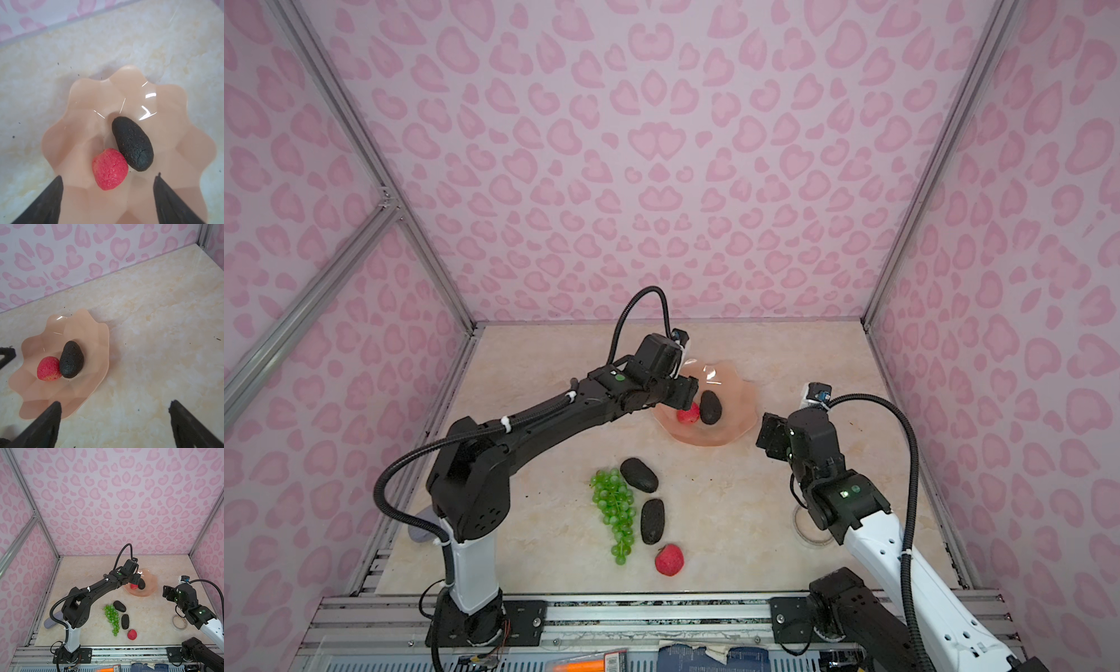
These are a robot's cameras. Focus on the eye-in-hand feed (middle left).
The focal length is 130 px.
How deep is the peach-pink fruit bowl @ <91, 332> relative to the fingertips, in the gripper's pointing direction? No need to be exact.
Approximately 0.24 m.
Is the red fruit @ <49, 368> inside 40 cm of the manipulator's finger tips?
Yes.
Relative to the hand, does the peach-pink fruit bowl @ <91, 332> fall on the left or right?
Left.
